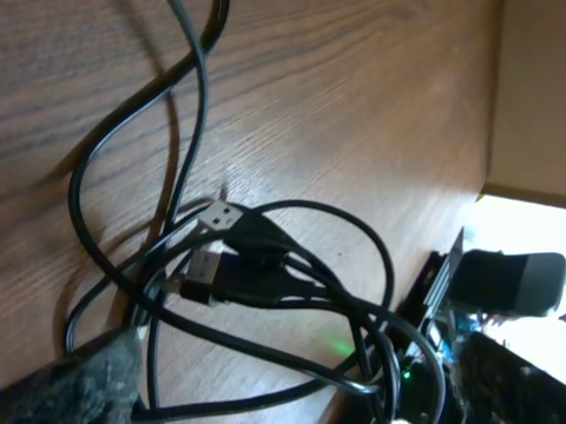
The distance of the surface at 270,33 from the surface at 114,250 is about 0.132 metres.
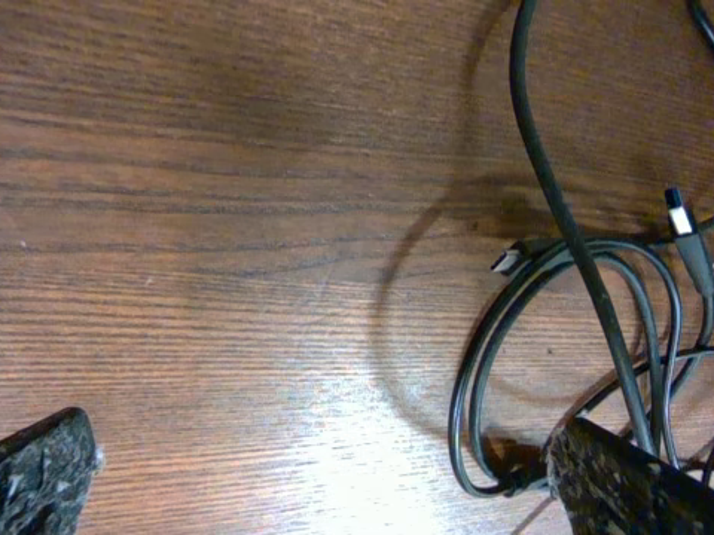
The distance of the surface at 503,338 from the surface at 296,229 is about 0.086 metres.
